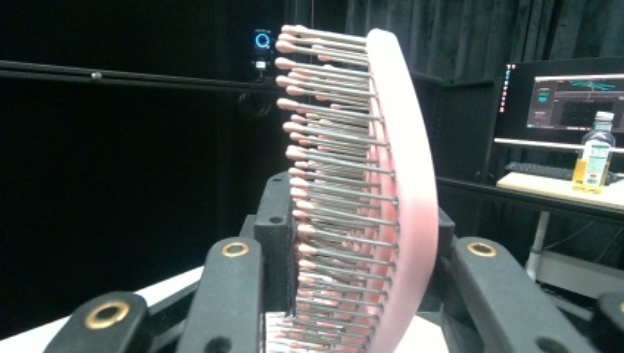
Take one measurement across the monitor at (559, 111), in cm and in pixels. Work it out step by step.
Real size ~ 33.0 cm
Edge pixels: (559, 61), (559, 144)
Apparent size = 144 - 61 = 83 px
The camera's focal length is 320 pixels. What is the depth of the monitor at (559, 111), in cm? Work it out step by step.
Distance = focal length * real size / apparent size = 320 * 33.0 / 83 = 127.2 cm
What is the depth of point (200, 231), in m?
1.317
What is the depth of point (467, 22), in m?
1.756
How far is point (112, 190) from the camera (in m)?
1.021
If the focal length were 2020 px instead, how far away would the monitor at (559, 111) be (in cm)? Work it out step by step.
Distance = focal length * real size / apparent size = 2020 * 33.0 / 83 = 803.1 cm
